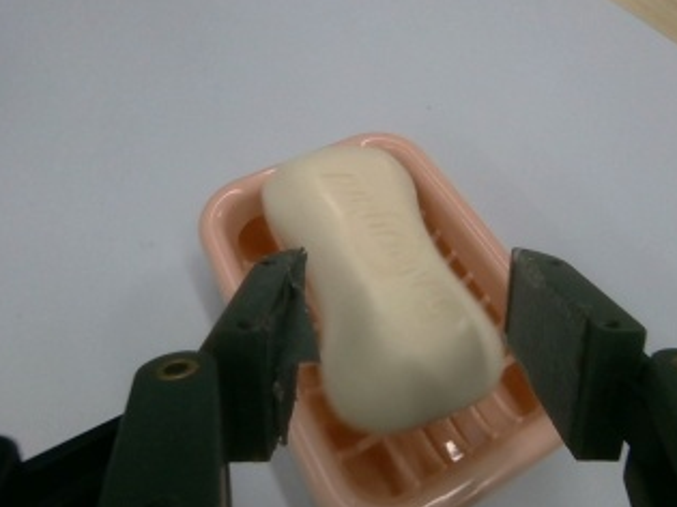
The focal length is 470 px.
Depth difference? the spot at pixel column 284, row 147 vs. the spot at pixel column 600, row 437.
Approximately 14.6 cm
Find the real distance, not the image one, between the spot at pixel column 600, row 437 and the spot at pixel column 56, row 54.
Approximately 29.1 cm
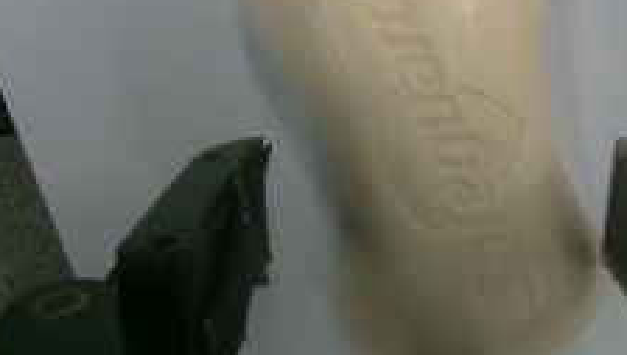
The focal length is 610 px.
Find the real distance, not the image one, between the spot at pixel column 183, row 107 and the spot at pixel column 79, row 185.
Approximately 2.8 cm
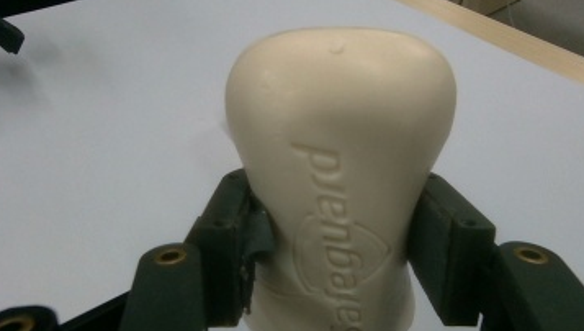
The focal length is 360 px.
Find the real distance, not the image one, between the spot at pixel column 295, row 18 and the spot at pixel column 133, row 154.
Approximately 25.2 cm
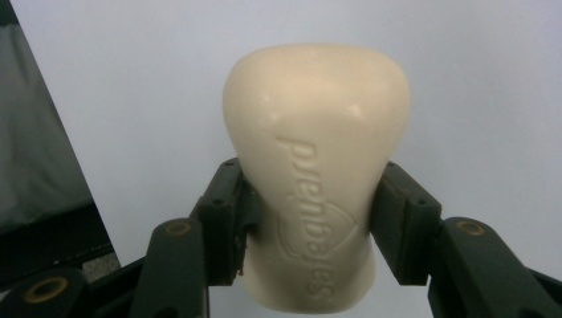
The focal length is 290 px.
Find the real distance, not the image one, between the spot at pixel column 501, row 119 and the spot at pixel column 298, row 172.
Approximately 14.6 cm
